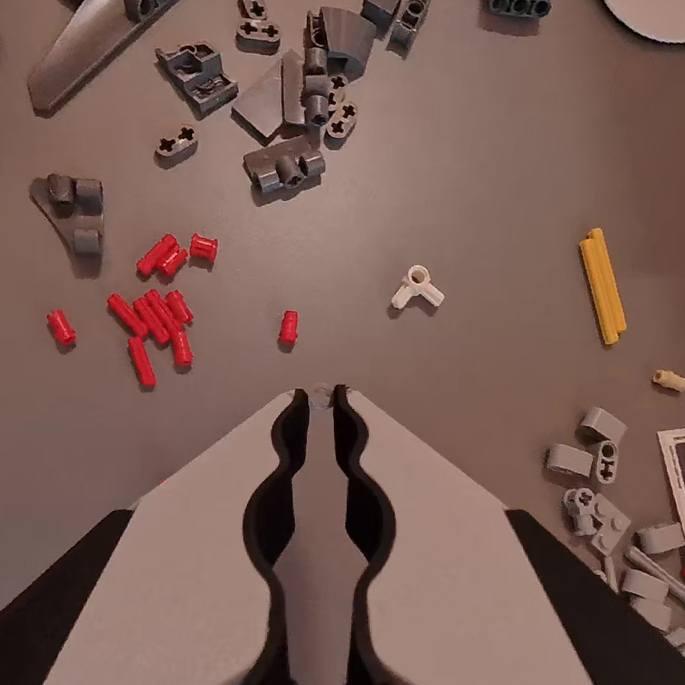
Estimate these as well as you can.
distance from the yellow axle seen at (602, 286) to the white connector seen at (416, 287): 7.2 cm.
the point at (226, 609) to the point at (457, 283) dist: 17.1 cm.
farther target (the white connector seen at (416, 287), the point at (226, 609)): The white connector seen at (416, 287).
